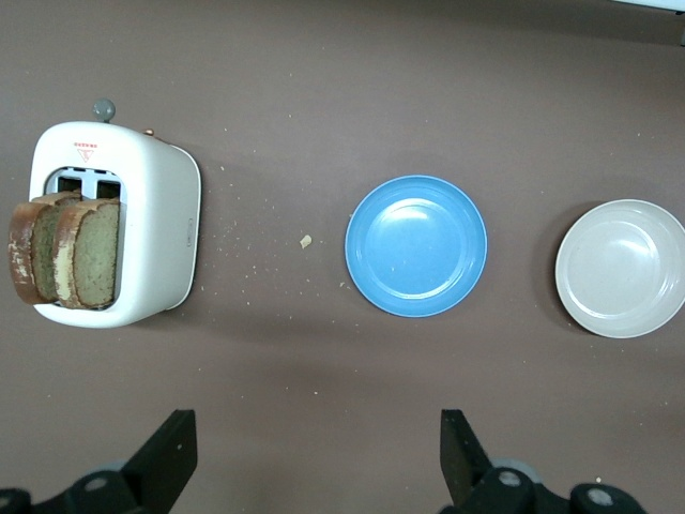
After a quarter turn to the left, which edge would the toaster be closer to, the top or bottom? bottom
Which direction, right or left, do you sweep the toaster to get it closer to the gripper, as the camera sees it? right
